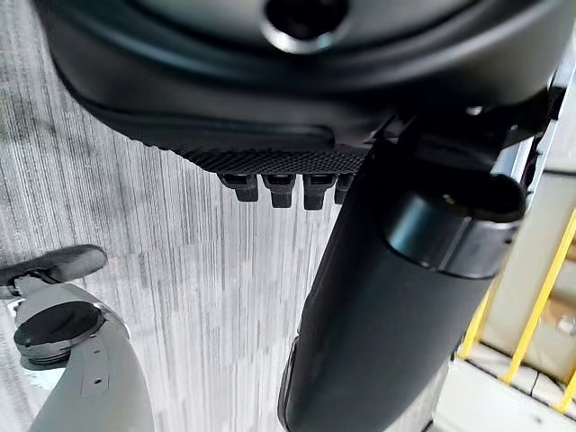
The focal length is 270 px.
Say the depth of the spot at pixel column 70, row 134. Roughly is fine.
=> 0.50 metres.
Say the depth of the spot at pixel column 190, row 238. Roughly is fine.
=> 0.71 metres.
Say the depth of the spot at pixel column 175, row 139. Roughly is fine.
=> 0.06 metres.
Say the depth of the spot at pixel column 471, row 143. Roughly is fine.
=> 0.05 metres.
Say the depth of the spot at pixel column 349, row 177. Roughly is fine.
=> 0.14 metres.
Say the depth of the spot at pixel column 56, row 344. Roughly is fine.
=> 0.29 metres.
